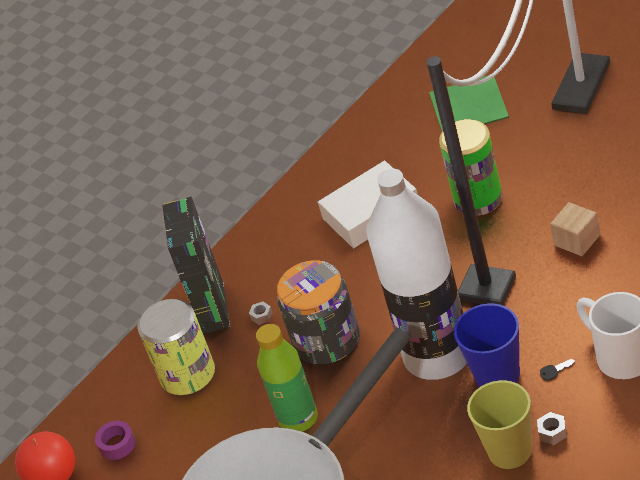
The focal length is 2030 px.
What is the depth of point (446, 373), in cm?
251.1
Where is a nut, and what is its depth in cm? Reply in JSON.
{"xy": [259, 309], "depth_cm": 265.9}
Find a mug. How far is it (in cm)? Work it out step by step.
Position in the image: (614, 332)
Edges: (608, 294), (608, 375)
Size in the image = 375 - 294 = 81 px
Actual size ≈ 9.8 cm
Depth = focal length · actual size / size in the image = 2030 · 9.8 / 81 = 245.6 cm
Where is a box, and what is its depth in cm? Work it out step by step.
Position in the image: (195, 264)
Edges: (172, 201), (219, 329)
Size in the image = √((219 - 172)² + (329 - 201)²) = 136 px
Actual size ≈ 18.4 cm
Depth = focal length · actual size / size in the image = 2030 · 18.4 / 136 = 274.6 cm
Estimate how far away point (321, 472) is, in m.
2.39
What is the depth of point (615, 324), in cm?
248.0
